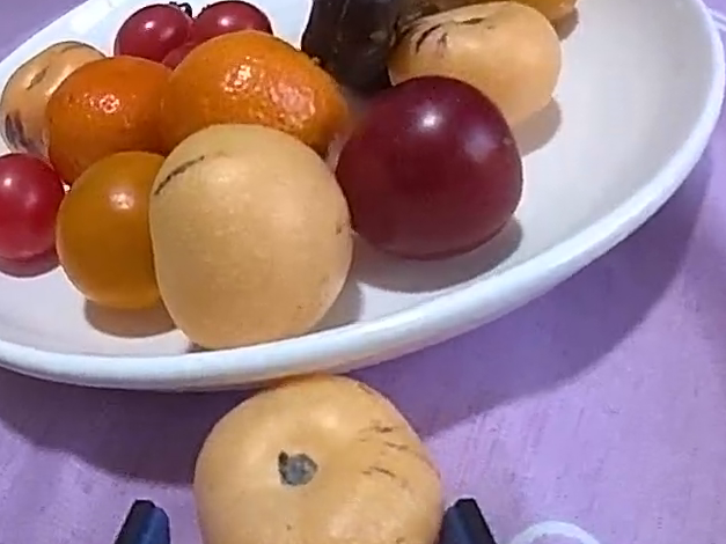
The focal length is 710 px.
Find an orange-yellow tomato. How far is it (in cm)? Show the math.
Pixel: (103, 227)
Edge pixels: (106, 306), (110, 155)
Size in the image = √((110 - 106)² + (306 - 155)²) = 151 px
Real size ≈ 3.6 cm
Distance from the camera = focal length × real size / size in the image = 710 × 3.6 / 151 = 16.9 cm
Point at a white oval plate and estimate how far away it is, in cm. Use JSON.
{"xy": [631, 123], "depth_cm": 16.5}
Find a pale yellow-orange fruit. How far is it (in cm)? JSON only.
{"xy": [315, 489], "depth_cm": 11.0}
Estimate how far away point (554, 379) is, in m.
0.142
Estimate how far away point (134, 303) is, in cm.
16.3
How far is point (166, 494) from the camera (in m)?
0.149
